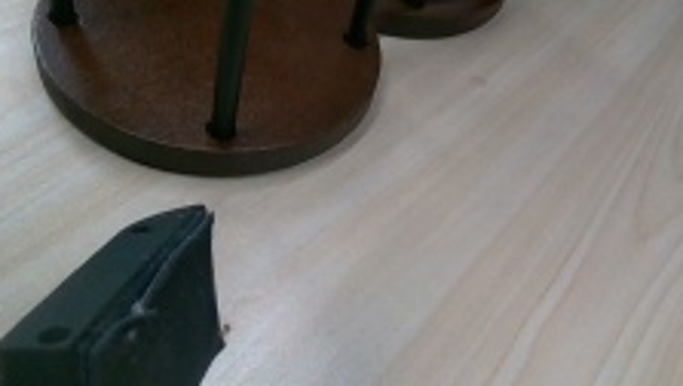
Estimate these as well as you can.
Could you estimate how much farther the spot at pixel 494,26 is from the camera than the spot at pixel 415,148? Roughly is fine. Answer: roughly 57mm
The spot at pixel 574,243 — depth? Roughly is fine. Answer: roughly 205mm
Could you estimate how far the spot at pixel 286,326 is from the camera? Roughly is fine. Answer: roughly 169mm
